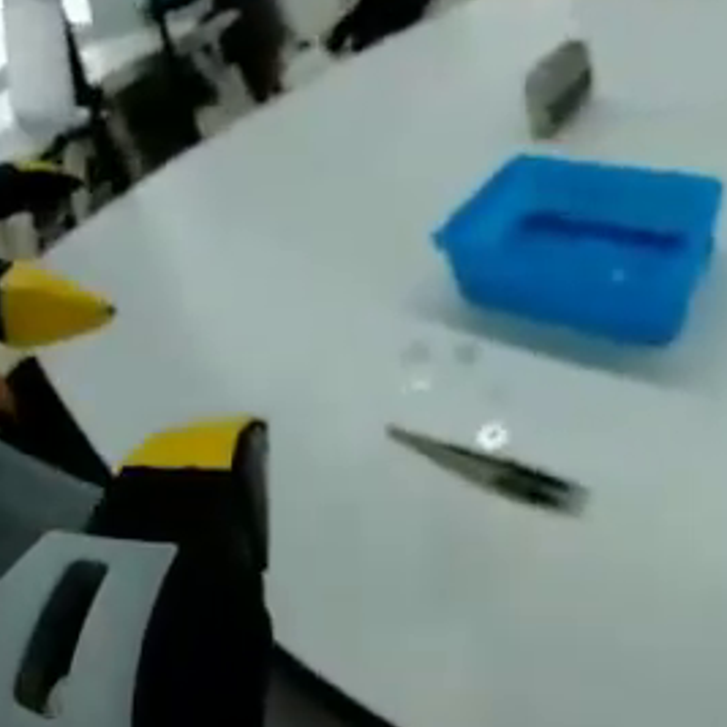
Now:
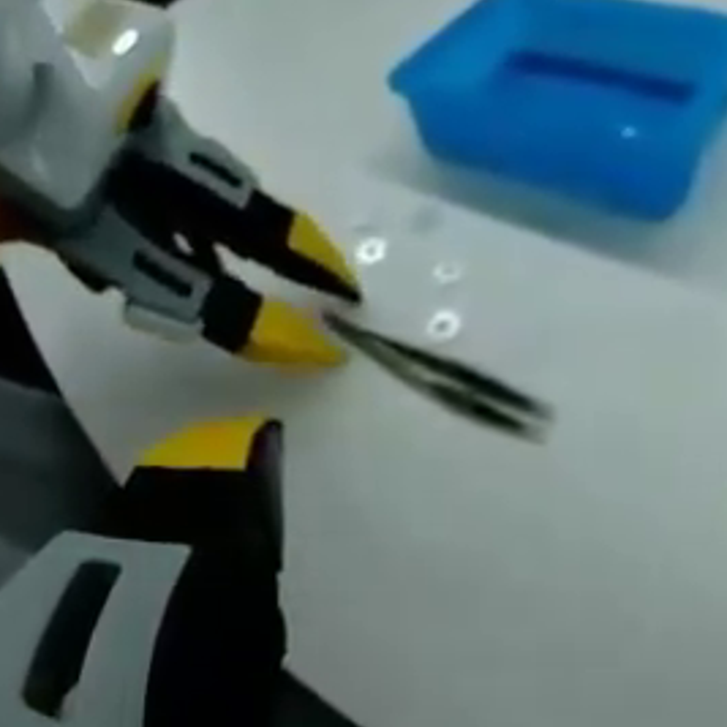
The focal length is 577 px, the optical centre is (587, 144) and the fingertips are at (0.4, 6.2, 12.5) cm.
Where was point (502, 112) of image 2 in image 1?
[526, 265]
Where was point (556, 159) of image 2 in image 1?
[577, 301]
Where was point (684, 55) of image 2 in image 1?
[673, 213]
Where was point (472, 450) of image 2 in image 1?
[522, 525]
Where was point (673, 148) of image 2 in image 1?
[668, 289]
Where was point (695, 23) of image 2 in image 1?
[680, 185]
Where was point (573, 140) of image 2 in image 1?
[585, 286]
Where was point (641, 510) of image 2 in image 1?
[662, 562]
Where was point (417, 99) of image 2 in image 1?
[456, 255]
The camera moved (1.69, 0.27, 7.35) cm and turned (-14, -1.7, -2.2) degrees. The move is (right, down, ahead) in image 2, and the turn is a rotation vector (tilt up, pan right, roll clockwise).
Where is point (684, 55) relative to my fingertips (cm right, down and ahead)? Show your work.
Match in image 1: (673, 213)
Lens distortion: too large to triangulate
Estimated depth ≈ 34.1 cm
Right of the camera ≈ 5.9 cm
Down from the camera ≈ -5.4 cm
From the fingertips = (right, down, depth) - fingertips = (5.9, -5.4, 34.1) - (0.4, 6.2, 12.5) = (5.5, -11.6, 21.6) cm
Would the fingertips close on that exact spot? no
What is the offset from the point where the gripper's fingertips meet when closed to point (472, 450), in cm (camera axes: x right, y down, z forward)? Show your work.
Match in image 1: (522, 525)
Lens distortion: too large to triangulate
Estimated depth ≈ 19.9 cm
Right of the camera ≈ -4.5 cm
Down from the camera ≈ 11.9 cm
From the fingertips = (right, down, depth) - fingertips = (-4.5, 11.9, 19.9) - (0.4, 6.2, 12.5) = (-4.9, 5.7, 7.4) cm
Would the fingertips close on that exact spot? no
